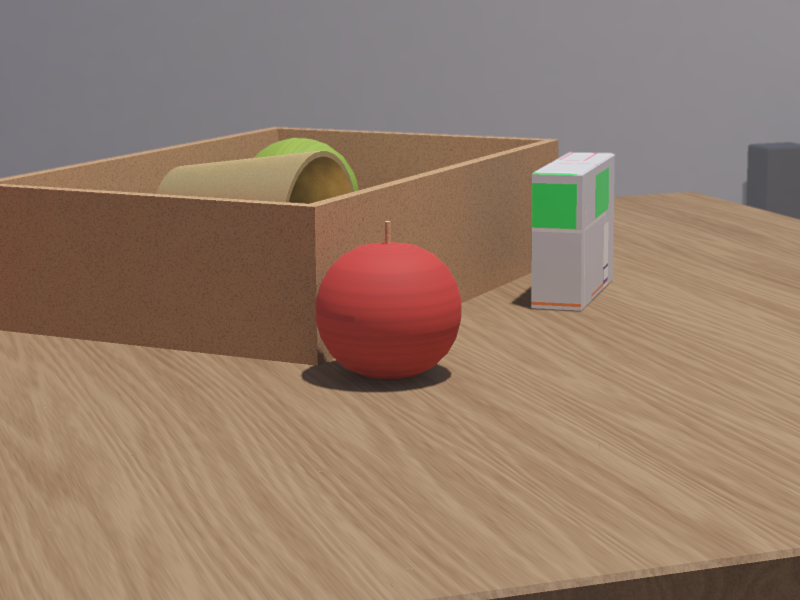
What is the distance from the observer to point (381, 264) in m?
0.78

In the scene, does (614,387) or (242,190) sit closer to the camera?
(614,387)

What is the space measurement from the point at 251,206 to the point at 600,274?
0.24 m

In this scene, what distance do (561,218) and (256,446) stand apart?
29.5 cm

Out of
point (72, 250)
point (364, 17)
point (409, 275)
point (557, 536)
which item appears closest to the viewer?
point (557, 536)

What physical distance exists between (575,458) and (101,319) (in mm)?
301

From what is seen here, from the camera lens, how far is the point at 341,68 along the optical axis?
14.762 feet

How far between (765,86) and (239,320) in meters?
3.23

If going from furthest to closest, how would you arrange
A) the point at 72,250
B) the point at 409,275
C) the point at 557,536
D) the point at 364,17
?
the point at 364,17 > the point at 72,250 > the point at 409,275 > the point at 557,536

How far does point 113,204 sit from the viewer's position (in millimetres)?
869

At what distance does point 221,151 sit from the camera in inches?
43.39

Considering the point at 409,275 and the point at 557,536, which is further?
the point at 409,275

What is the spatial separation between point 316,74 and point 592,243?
3.63m

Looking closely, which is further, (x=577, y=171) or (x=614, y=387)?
(x=577, y=171)

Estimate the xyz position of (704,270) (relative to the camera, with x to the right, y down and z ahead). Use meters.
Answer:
(0.181, -0.018, 1.061)

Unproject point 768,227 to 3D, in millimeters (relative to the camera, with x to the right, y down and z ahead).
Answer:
(251, -49, 1215)

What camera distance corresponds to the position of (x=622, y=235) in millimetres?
1188

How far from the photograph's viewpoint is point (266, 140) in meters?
1.15

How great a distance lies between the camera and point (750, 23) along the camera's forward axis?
391.1 cm

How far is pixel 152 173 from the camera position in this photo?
103.8cm

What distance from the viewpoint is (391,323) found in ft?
2.54

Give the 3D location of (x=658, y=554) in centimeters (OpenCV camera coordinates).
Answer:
(8.3, 8.2, 57.4)

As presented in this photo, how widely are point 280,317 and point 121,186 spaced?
0.702 feet
